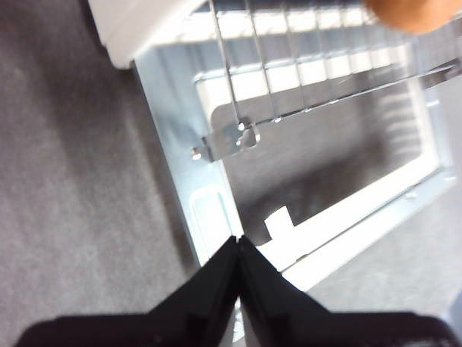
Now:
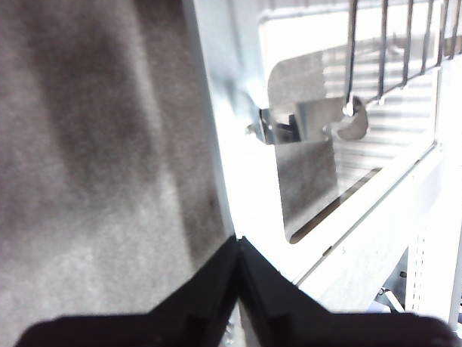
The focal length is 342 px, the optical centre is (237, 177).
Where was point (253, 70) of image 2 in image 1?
[192, 112]
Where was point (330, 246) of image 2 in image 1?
[305, 254]
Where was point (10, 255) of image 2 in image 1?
[40, 245]
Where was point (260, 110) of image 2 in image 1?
[202, 138]
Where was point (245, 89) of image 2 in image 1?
[186, 124]
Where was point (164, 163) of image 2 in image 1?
[152, 187]
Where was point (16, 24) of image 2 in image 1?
[46, 103]
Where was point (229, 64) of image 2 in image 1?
[169, 108]
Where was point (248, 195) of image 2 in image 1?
[197, 198]
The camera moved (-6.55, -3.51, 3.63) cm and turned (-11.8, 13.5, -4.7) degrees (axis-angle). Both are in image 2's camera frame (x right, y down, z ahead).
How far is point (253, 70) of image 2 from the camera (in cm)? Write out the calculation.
Same point in image 1: (192, 112)
Lens distortion: small
Corrected for the turn = (192, 112) rotated by (11.8, -13.5, 4.7) degrees = (109, 20)
Shift in x = 109 − 253 = -144 px
Pixels from centre = 109 − 237 = -128 px
Depth = (focal length × move right − pixels from centre × move ahead) ÷ shift = (342 × (-6.55) − (-128) × 3.63) ÷ (-144) = (-2240.1 − (-464.64)) ÷ (-144) = -1775.46 ÷ (-144) = 12.3 cm
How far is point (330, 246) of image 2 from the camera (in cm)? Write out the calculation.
Same point in image 1: (305, 254)
Lens distortion: small
Corrected for the turn = (305, 254) rotated by (11.8, -13.5, 4.7) degrees = (219, 183)
Shift in x = 219 − 330 = -111 px
Pixels from centre = 219 − 237 = -18 px
Depth = (focal length × move right − pixels from centre × move ahead) ÷ shift = (342 × (-6.55) − (-18) × 3.63) ÷ (-111) = (-2240.1 − (-65.34)) ÷ (-111) = -2174.76 ÷ (-111) = 19.6 cm
